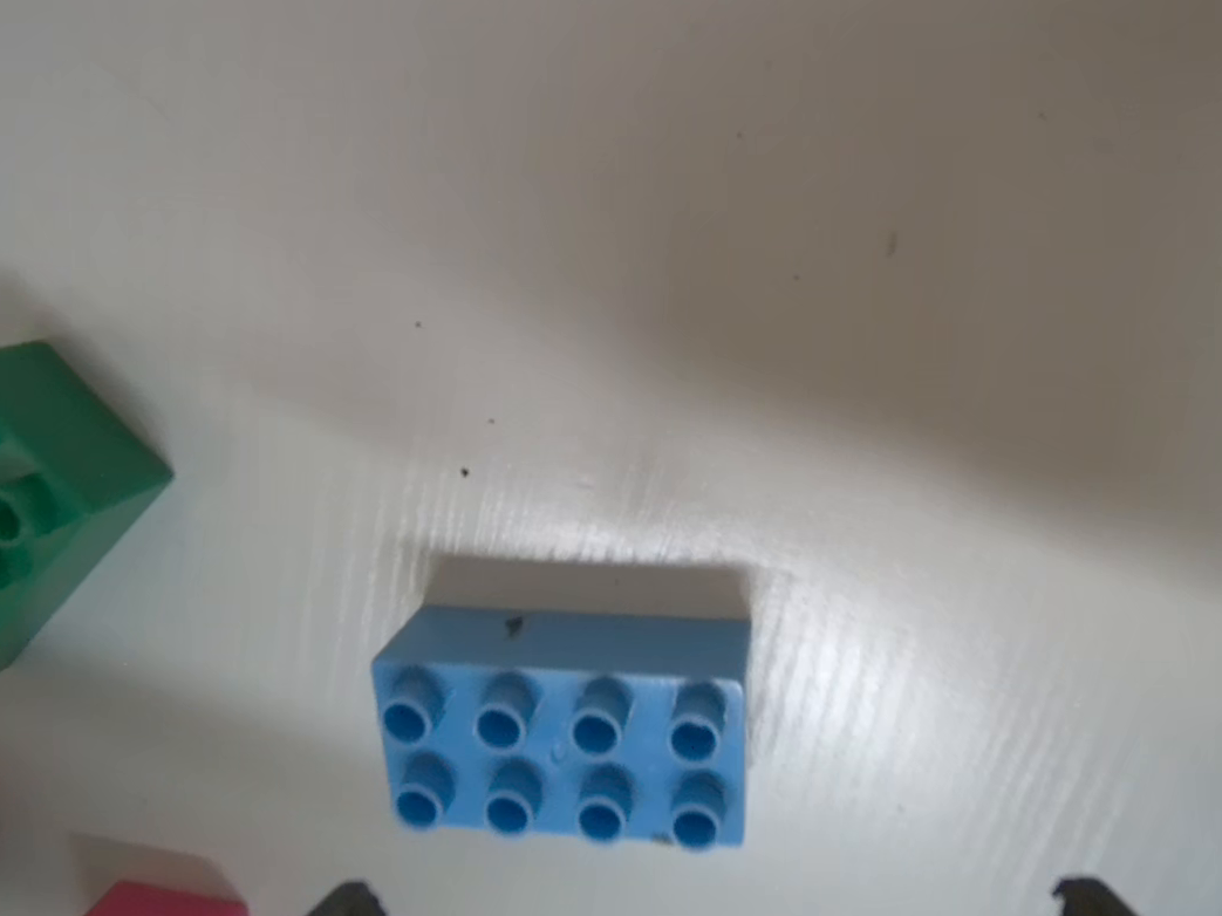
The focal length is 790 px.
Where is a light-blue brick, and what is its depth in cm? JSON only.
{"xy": [562, 743], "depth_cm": 13.3}
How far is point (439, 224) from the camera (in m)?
0.127
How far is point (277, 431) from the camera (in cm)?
13.9
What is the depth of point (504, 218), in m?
0.126
